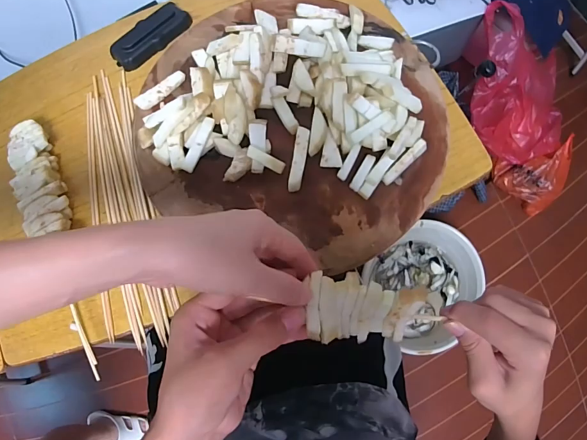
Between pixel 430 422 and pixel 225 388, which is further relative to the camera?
pixel 430 422

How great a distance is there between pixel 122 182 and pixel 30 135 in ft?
0.43

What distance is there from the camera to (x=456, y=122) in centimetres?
41.6

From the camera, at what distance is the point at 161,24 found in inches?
16.76

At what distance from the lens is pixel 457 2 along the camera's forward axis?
93.4 centimetres

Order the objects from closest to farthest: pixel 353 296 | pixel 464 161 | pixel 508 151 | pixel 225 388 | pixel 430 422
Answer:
pixel 225 388 → pixel 353 296 → pixel 464 161 → pixel 430 422 → pixel 508 151

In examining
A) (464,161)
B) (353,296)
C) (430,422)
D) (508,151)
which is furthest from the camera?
(508,151)

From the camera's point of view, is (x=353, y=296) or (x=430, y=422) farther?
(x=430, y=422)

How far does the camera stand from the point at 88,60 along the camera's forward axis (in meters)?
0.44

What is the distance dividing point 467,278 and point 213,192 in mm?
920

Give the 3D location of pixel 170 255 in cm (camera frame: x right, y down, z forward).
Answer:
(-6.6, 2.0, 20.5)

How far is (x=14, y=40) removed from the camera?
654mm

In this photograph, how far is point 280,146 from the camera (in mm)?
364

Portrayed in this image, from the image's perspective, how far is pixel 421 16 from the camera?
3.102ft

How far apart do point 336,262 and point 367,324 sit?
0.242 feet

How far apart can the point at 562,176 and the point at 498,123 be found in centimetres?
39.9

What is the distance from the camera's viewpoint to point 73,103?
1.373 ft

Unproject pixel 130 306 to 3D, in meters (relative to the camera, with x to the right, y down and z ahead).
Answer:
(-0.158, 0.089, 0.359)

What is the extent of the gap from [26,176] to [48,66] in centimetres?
19.0

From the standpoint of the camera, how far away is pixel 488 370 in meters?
0.26

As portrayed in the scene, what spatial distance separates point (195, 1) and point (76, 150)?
0.26 metres

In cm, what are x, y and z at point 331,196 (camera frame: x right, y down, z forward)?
(3.4, -2.0, 35.1)
